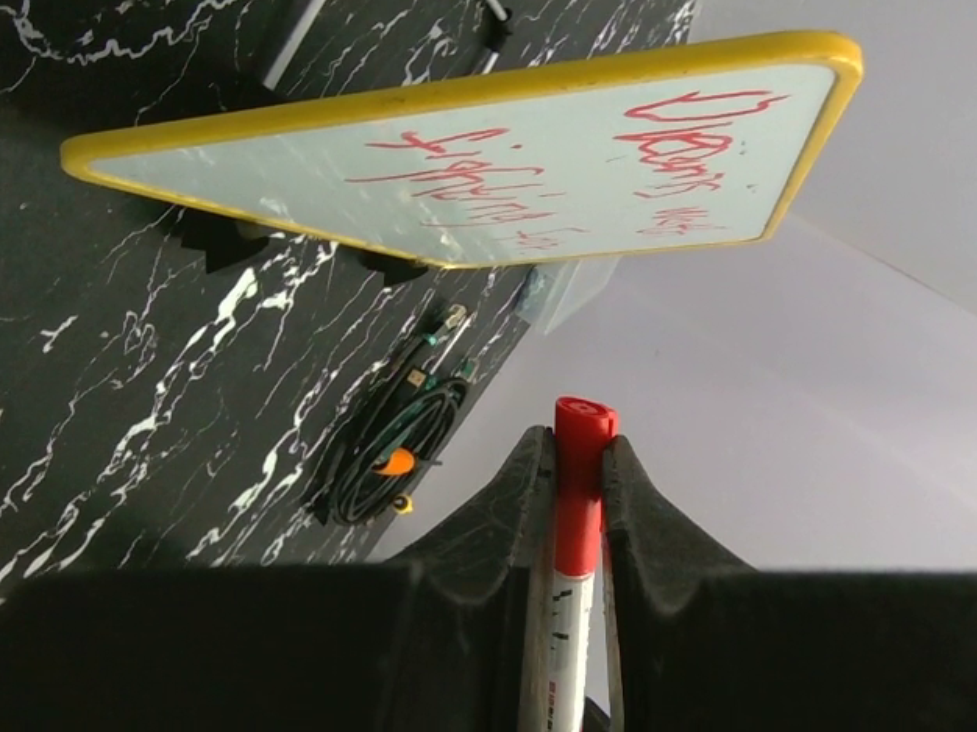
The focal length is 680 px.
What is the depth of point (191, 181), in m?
0.199
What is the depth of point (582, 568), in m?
0.130
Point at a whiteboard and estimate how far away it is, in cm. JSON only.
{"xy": [639, 153], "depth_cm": 20.7}
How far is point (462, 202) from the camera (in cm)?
25.7
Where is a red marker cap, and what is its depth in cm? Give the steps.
Location: (582, 419)
Edge pixels: (586, 400), (586, 575)
Apparent span = 575 - 400 = 175 px
Actual span: about 3.4 cm
Distance = focal length * actual span / apparent span = 680 * 3.4 / 175 = 13.2 cm
